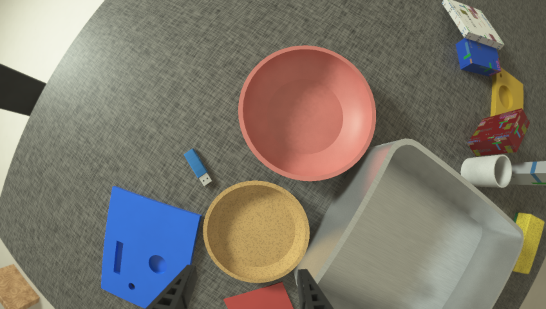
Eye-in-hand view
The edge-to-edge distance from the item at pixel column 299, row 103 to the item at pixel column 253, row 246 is 17mm.
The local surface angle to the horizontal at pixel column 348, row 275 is 0°.
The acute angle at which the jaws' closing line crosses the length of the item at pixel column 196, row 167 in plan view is 56°.
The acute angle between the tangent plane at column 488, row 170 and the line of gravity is 0°.
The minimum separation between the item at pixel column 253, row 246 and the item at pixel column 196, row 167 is 21mm.
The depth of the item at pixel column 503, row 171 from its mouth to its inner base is 66mm.
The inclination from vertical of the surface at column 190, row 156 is 90°.
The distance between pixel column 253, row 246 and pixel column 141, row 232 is 143mm.
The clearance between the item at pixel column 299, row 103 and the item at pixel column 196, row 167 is 64mm.
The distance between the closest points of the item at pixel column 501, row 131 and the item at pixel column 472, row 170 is 5mm.
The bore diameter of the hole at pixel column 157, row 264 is 26mm.
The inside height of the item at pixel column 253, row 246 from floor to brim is 15mm.
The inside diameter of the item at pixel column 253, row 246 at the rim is 112mm.
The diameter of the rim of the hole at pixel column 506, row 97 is 42mm.
